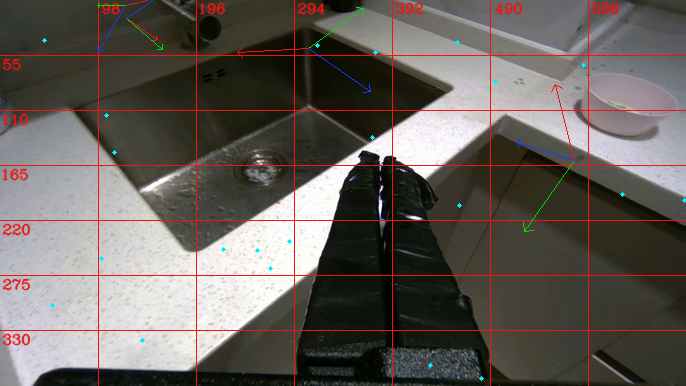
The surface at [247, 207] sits 69.1 cm from the camera.
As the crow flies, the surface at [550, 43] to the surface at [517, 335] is 65.1 cm.
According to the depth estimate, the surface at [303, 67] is 84.5 cm from the camera.
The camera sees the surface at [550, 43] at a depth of 62.9 cm.
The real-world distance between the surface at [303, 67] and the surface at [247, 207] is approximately 37.7 cm.
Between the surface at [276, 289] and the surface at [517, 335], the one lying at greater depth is the surface at [517, 335].
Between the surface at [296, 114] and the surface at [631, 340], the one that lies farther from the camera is the surface at [296, 114].
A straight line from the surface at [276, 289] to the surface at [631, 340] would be 67.6 cm long.
